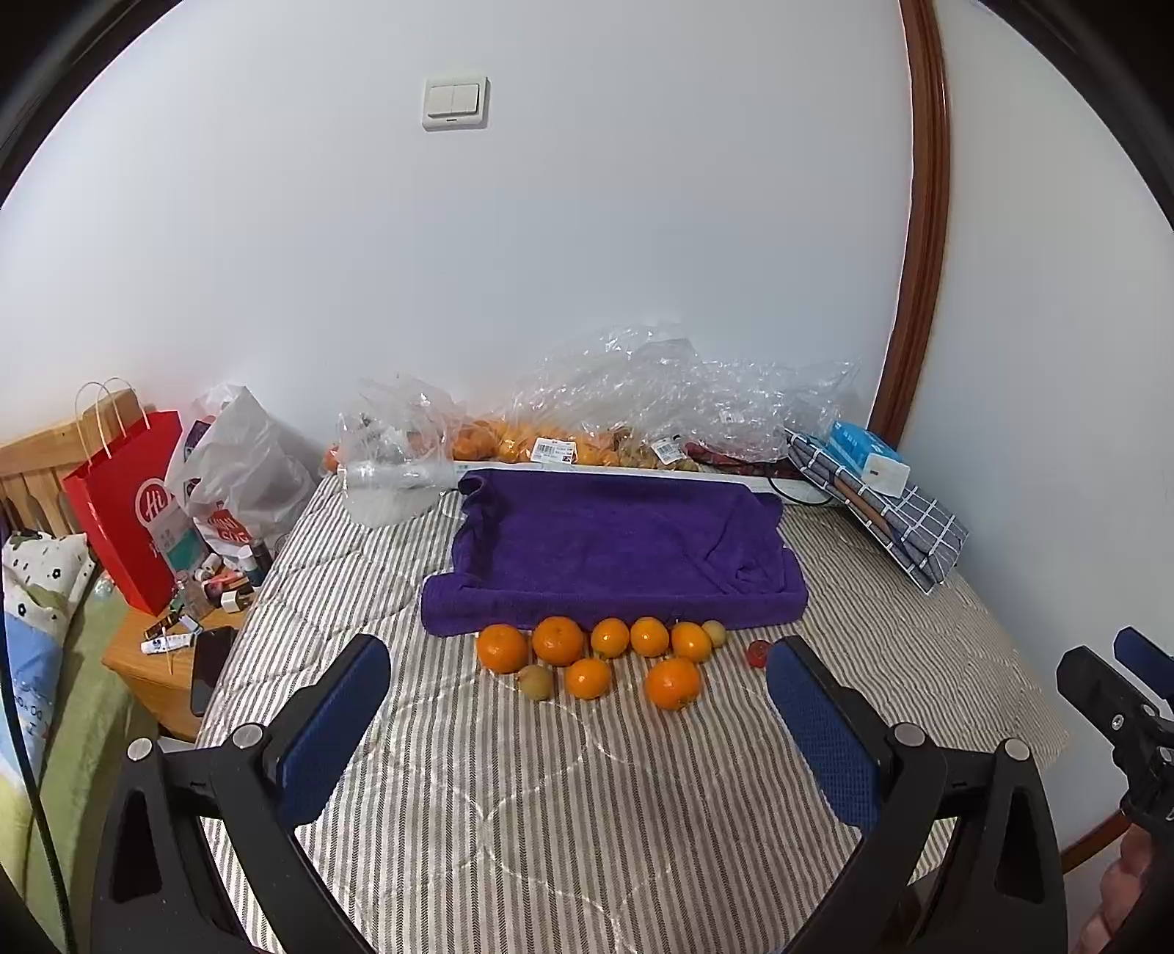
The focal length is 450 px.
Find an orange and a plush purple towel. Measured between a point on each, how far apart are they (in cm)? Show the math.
Orange: at (556, 641), depth ≈ 34.7 cm
Plush purple towel: at (588, 548), depth ≈ 47.9 cm
Difference in the image plane ≈ 6.8 cm
Depth difference = 47.9 - 34.7 = 13.2 cm
Straight-line distance = sqrt(difference in the image plane^2 + depth difference^2) = sqrt(6.8^2 + 13.2^2) = 14.8 cm
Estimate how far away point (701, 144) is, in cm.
48.1
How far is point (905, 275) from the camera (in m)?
0.59
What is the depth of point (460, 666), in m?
0.35
